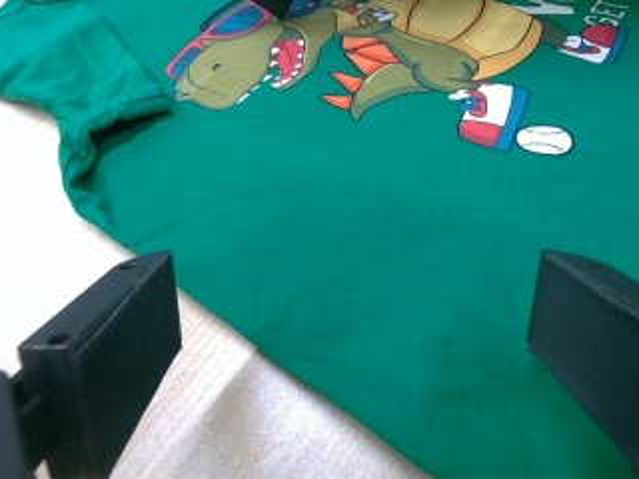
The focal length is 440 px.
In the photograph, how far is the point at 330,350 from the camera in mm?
117

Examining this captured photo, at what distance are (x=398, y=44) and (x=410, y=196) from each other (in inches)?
3.81

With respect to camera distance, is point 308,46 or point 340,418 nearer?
point 340,418

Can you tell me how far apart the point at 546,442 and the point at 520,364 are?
0.052 feet

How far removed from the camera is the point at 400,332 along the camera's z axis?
0.117 meters

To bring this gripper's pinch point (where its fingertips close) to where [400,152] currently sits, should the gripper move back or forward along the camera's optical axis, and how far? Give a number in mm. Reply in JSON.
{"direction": "forward", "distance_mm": 46}

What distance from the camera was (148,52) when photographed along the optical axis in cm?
22.6

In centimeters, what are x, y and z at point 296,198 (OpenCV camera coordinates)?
(-0.8, -1.4, 15.2)

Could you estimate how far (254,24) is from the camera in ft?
0.758

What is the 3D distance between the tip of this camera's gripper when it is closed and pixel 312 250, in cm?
2.7

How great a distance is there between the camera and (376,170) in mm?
155

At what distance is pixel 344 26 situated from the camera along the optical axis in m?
0.218

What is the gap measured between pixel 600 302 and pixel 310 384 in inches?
2.73

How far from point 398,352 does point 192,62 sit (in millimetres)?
176

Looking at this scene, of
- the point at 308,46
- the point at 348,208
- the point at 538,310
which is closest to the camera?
the point at 538,310

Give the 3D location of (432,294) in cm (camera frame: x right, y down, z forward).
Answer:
(3.2, 1.6, 12.3)

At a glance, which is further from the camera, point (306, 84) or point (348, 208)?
point (306, 84)

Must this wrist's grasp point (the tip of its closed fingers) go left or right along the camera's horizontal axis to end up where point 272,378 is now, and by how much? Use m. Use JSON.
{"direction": "left", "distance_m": 0.022}

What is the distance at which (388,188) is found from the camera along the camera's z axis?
5.89 inches

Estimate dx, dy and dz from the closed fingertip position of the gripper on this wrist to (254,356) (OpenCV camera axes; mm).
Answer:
(-27, 25, 7)

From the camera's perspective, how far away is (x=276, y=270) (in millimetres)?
134

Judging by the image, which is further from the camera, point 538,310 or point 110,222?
point 110,222

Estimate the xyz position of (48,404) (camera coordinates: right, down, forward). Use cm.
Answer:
(-3.8, 2.3, 6.1)

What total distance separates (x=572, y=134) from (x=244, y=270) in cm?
12.4

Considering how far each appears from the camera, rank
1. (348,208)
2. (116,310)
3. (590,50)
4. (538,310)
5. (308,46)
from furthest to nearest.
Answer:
(308,46), (590,50), (348,208), (538,310), (116,310)

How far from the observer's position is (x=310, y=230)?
14.3 centimetres

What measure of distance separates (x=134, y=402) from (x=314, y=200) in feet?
0.298
